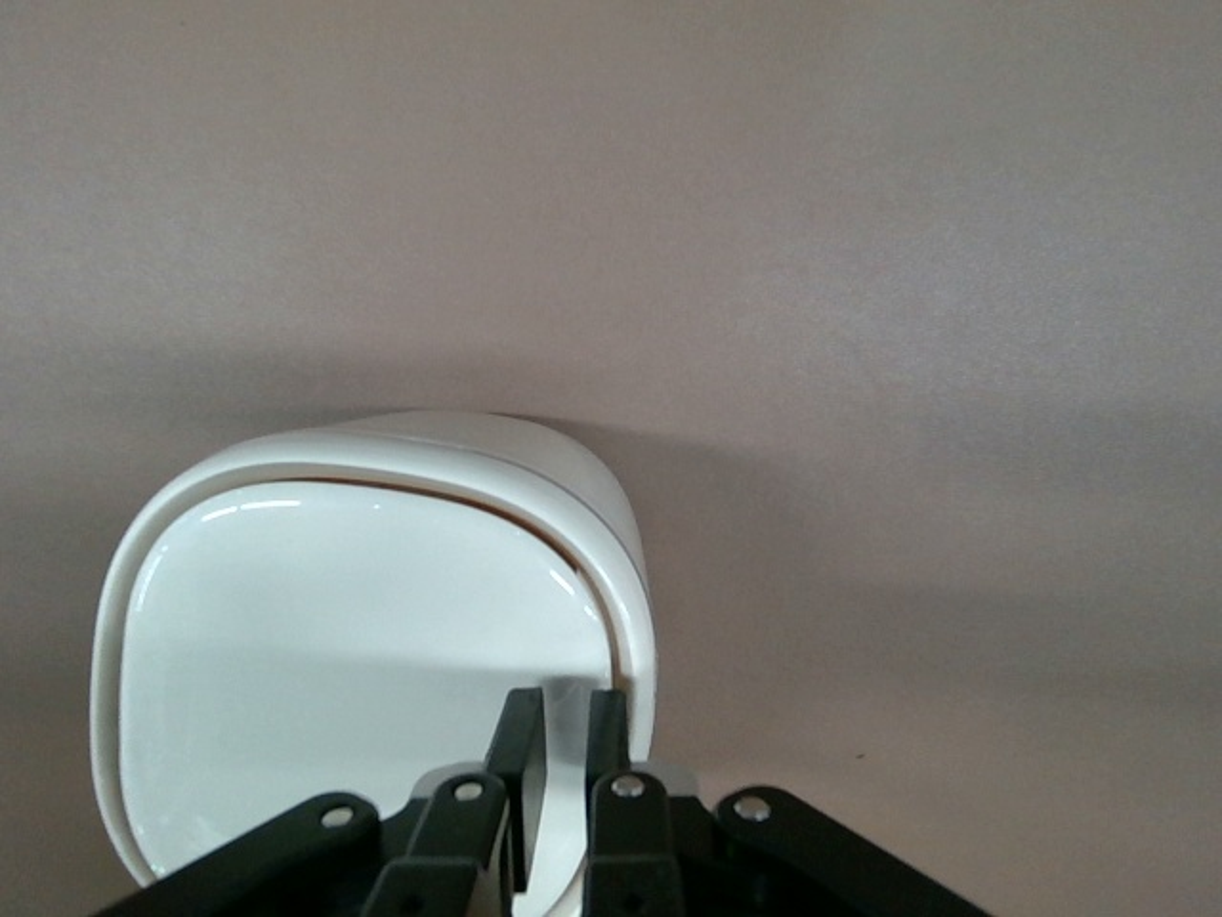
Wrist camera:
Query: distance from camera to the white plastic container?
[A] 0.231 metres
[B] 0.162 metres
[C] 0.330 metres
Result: [B] 0.162 metres
